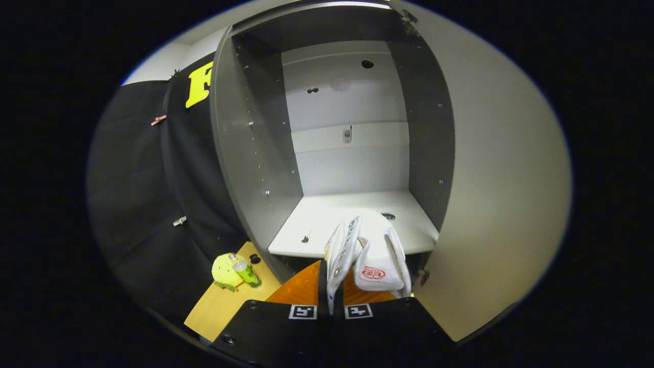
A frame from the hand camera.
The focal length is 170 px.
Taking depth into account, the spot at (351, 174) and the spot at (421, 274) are 372mm apart.
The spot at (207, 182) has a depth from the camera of 628mm.
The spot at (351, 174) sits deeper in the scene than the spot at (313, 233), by 158mm.
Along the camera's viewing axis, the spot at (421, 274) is 289mm out.
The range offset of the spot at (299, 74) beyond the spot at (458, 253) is 205mm.
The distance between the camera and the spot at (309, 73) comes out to 372mm.
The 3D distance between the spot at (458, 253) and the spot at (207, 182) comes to 902mm.
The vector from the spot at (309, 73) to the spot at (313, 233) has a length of 499mm.
